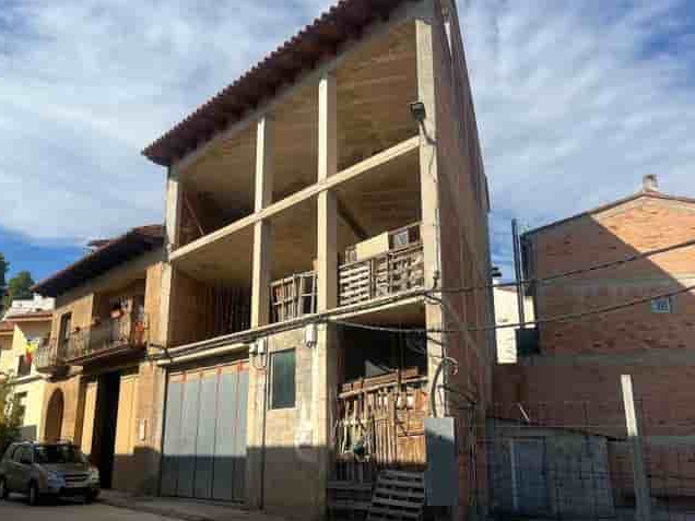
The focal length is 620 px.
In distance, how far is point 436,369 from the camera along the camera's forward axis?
1085cm

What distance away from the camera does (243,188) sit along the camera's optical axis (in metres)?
20.4

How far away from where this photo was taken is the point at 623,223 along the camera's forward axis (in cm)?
2163

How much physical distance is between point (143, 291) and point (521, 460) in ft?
44.1

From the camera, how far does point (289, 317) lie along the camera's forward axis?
15061 mm

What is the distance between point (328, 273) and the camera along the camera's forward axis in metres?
13.5

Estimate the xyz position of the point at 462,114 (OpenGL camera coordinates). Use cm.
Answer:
(338, 430, -1817)

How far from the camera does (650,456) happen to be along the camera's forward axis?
19.0 m

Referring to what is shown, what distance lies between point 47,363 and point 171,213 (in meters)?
9.38

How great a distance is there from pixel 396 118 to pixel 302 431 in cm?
850

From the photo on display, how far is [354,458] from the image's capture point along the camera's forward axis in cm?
1219

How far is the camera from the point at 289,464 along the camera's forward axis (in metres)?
13.1

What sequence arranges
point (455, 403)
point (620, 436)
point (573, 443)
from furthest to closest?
point (620, 436), point (573, 443), point (455, 403)

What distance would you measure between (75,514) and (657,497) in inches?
625

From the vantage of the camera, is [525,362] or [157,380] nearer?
[157,380]

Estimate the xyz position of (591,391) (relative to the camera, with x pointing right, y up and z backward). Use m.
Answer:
(7.99, -4.29, -20.29)

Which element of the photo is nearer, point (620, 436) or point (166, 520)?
point (166, 520)

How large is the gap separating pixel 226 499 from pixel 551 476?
27.1ft

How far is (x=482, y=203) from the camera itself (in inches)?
941

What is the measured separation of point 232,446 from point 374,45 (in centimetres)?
1018

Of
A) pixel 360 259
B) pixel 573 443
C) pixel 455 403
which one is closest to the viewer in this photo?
pixel 455 403

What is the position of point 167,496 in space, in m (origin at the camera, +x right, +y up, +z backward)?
(-4.89, -6.41, -16.83)

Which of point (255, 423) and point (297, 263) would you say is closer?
point (255, 423)
